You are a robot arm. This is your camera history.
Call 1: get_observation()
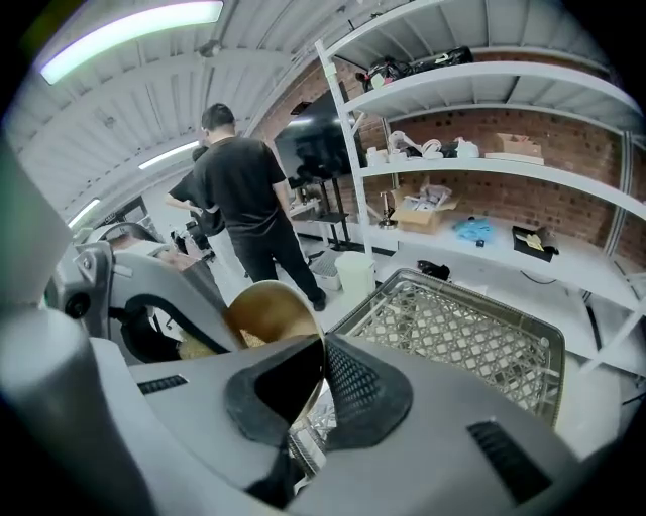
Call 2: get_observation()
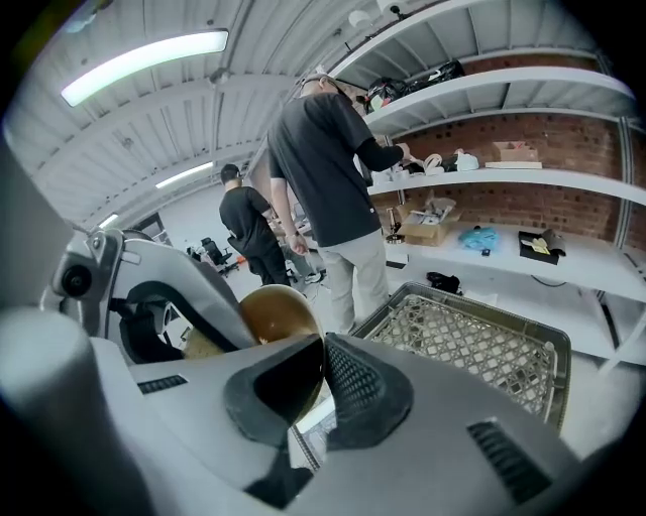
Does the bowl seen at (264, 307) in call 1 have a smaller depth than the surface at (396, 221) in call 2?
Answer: yes
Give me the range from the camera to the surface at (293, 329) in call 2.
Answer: roughly 5.4 inches
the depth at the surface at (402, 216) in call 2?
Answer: roughly 34.4 inches
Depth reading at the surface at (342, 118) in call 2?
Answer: roughly 17.1 inches
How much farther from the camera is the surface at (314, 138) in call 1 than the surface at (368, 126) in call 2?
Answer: 15.9 inches
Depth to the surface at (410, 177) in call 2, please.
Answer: roughly 28.6 inches
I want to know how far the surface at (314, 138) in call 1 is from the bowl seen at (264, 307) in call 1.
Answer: roughly 56.7 inches
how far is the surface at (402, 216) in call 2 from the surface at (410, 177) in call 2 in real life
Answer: roughly 9.3 inches
